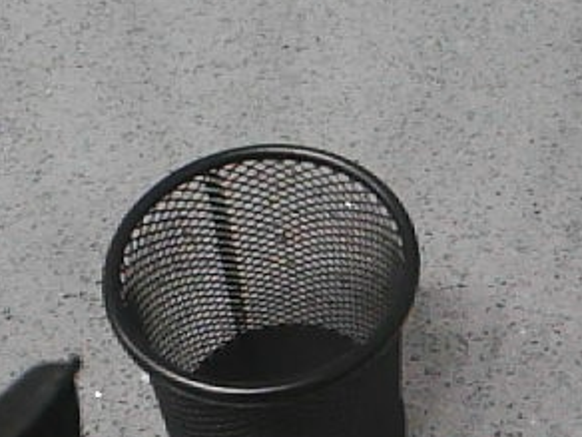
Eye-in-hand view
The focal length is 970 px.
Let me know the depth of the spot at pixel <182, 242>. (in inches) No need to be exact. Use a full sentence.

From the lens, the spot at pixel <182, 242> is about 12 inches away.

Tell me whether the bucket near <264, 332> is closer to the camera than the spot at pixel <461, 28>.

yes

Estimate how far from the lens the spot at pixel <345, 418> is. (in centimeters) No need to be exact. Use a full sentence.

The estimated depth of the spot at pixel <345, 418> from the camera is 28 centimeters.

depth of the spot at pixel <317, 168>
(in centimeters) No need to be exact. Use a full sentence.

From the lens, the spot at pixel <317, 168> is about 30 centimeters away.

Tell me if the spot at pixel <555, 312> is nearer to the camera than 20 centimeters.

no

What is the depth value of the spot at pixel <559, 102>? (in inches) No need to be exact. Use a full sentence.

Measured from the camera, the spot at pixel <559, 102> is 18 inches away.

